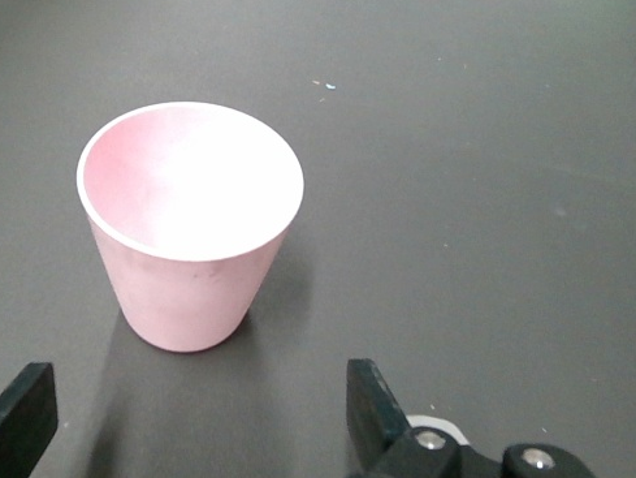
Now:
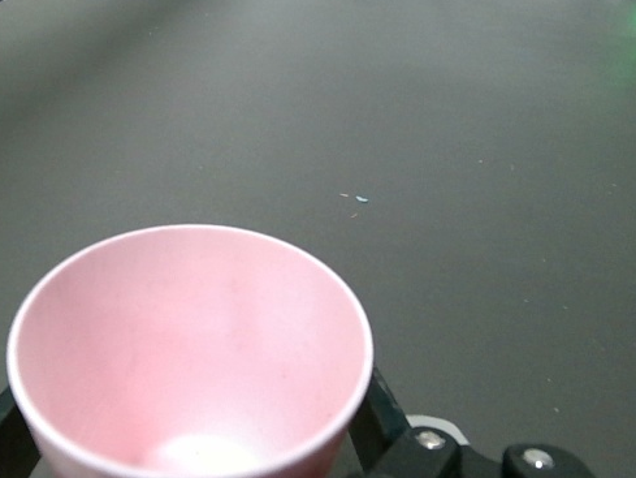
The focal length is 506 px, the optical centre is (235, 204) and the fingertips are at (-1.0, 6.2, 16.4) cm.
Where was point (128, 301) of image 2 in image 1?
[143, 157]
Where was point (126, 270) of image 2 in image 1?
[143, 135]
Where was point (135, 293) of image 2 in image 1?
[149, 153]
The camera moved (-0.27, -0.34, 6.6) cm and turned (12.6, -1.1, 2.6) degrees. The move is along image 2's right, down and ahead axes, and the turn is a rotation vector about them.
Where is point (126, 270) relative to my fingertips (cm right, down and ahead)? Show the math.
In image 1: (143, 135)
Lens distortion: small
With the camera's turn undone = (143, 135) rotated by (-12.6, 1.1, -2.6) degrees = (153, 251)
Shift in x = 153 - 126 = 27 px
Pixels from centre = 153 - 235 = -82 px
Depth = (focal length * move right - pixels from centre * move ahead) / shift = (506 * (-0.27) - (-82) * 6.6) / 27 = (-136.62 - (-541.2)) / 27 = 404.58 / 27 = 15.0 cm
Right of the camera = (x - centre x) * depth / focal length = (126 - 235) * 15.0 / 506 = -3.2 cm
Down from the camera = (y - centre y) * depth / focal length = (270 - 204) * 15.0 / 506 = 2.0 cm
From the fingertips = (right, down, depth) - fingertips = (-3.2, 2.0, 15.0) - (-1.0, 6.2, 16.4) = (-2.2, -4.2, -1.4) cm
Is that point where the fingertips would close? no
